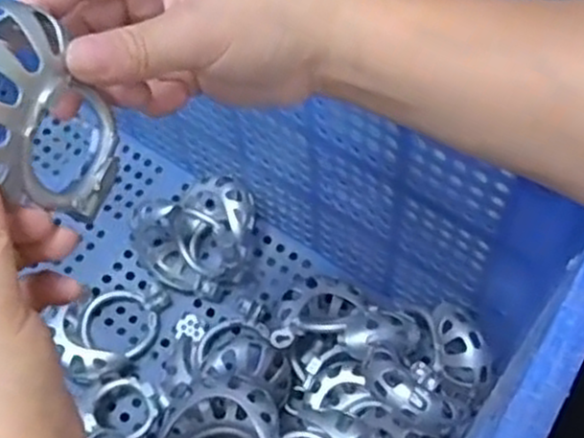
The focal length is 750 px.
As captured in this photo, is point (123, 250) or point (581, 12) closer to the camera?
point (581, 12)

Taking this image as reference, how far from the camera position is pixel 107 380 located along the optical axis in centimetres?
58.2

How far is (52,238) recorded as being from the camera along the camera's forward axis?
0.925 ft

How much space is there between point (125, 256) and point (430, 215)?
0.29m

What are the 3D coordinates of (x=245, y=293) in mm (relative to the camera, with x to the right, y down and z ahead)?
(-38, 62, 623)

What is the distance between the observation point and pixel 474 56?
29.3 centimetres

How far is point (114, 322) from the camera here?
24.59 inches

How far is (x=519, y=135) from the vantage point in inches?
11.86

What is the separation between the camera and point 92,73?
279mm

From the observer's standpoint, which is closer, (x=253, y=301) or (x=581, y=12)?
(x=581, y=12)

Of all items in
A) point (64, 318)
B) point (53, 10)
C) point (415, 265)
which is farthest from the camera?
point (64, 318)

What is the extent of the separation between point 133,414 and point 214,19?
1.271 feet

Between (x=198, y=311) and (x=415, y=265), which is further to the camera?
(x=198, y=311)

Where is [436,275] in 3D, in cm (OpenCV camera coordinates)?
(10.2, 4.0, 52.7)

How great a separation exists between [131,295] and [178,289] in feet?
0.14

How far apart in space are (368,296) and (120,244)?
22.1 centimetres

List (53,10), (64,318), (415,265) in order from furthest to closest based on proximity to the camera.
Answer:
(64,318) > (415,265) > (53,10)

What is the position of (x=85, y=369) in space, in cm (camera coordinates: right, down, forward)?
(-16.1, 11.8, 58.0)

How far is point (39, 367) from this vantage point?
9.63 inches

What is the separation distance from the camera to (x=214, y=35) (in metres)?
0.29

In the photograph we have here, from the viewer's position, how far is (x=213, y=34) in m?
0.28

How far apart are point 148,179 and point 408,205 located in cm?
28.6

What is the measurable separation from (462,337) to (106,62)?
0.33 m
